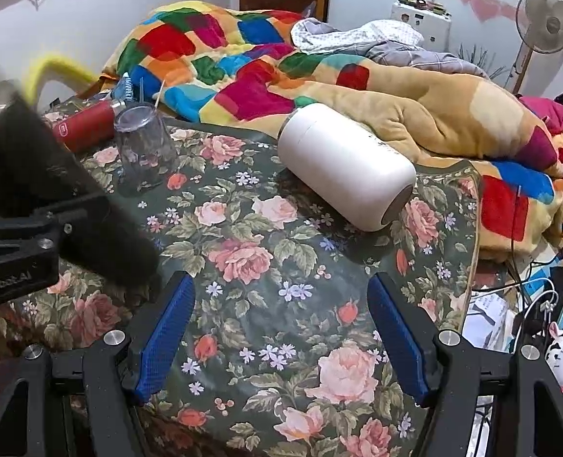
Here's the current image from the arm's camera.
Which is further off, the spot at pixel <75, 42> or the spot at pixel <352, 100>? -> spot at pixel <75, 42>
What distance separates the spot at pixel <442, 146> from the camera (centimetres)? No need to be exact. Digits only. -> 54
Is the spot at pixel <29, 301> more remote from the camera than the spot at pixel <442, 216>? (yes/no) -> No.
how far the spot at pixel <29, 301> from the spot at pixel <510, 197>
(in centimetres) No need to be exact. Digits only. -> 74
What distance separates the spot at pixel <254, 304> from the camera (centimetres)? No need to be exact. Digits only. -> 26
how far away is the spot at pixel <510, 197> from the camera in this shot
(in centimetres) No need to be exact. Digits only. -> 44
The spot at pixel <442, 216> and the spot at pixel <254, 304>: distance (centimetres)? No need to be exact. Digits only. -> 27
Next, the distance between the spot at pixel <442, 146> and the spot at pixel <352, 100>. (in centimetres) No need to be exact. Digits only. -> 22
